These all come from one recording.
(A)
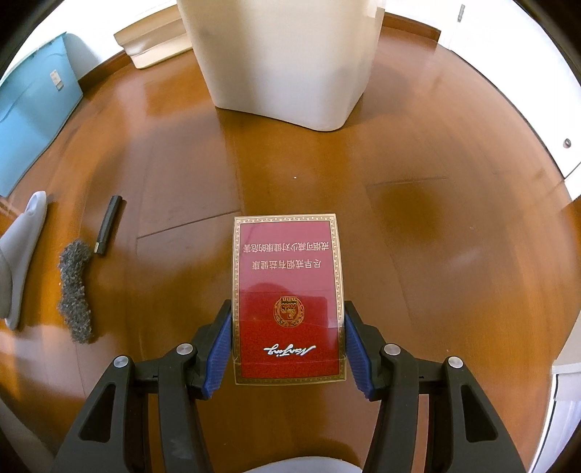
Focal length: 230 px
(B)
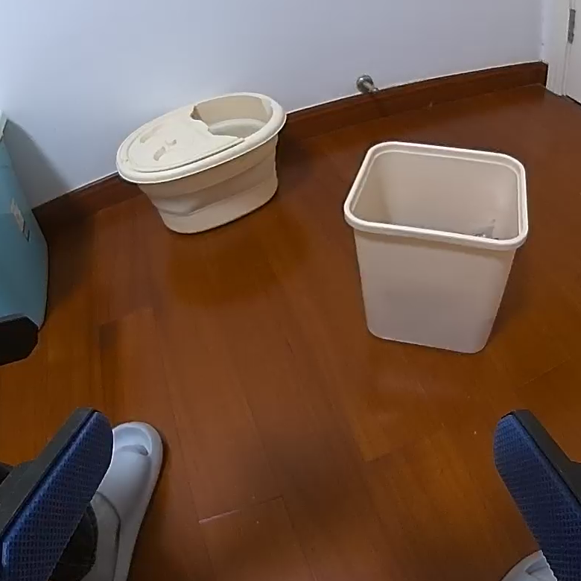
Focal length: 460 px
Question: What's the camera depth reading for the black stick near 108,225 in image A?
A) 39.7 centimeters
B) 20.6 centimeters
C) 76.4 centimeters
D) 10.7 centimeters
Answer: B) 20.6 centimeters

